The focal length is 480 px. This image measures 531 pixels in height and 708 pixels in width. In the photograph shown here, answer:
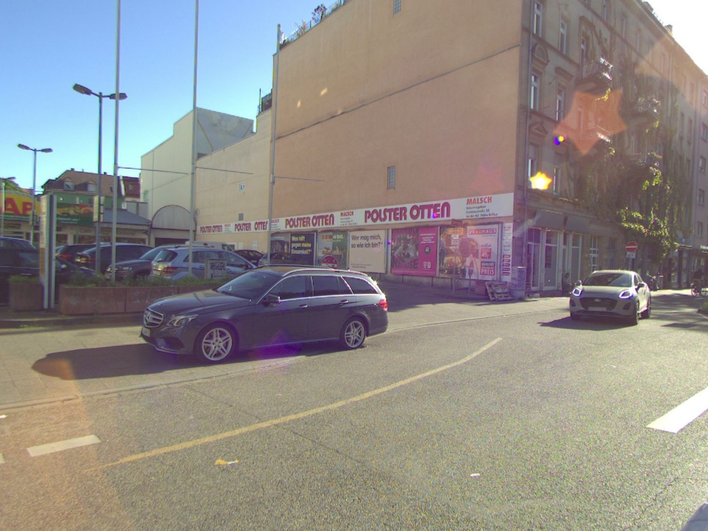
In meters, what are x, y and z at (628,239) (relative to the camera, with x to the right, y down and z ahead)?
(17.56, -1.64, 31.14)

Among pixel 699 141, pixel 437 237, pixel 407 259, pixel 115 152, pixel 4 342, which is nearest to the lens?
pixel 4 342

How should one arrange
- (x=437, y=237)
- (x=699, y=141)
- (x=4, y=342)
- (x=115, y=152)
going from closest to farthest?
(x=4, y=342)
(x=115, y=152)
(x=437, y=237)
(x=699, y=141)

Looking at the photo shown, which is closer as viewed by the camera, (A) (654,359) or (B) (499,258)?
(A) (654,359)

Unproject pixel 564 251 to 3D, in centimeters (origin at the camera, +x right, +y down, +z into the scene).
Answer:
(1089, -70, 2509)

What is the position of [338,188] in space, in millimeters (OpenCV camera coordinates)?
(-1072, -5111, 32651)

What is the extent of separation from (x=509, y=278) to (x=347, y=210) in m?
13.1

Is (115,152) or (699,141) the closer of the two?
(115,152)

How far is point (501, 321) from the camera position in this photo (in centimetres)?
1365

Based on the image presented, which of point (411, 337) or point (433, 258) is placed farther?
point (433, 258)

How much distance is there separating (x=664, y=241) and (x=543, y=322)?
28.1m

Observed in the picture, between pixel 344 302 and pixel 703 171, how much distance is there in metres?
45.9

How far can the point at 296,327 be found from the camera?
8395 mm

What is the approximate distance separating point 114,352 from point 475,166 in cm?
1951

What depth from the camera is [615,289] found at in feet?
46.0

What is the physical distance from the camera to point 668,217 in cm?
3585

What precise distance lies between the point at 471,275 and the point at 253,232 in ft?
85.1

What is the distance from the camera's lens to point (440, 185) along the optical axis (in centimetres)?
2514

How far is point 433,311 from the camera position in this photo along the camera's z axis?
15.2 metres

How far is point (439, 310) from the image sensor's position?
50.8ft

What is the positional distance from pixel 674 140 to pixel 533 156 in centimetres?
2121

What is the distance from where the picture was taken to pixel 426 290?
889 inches

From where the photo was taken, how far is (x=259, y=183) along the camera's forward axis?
43.3 metres
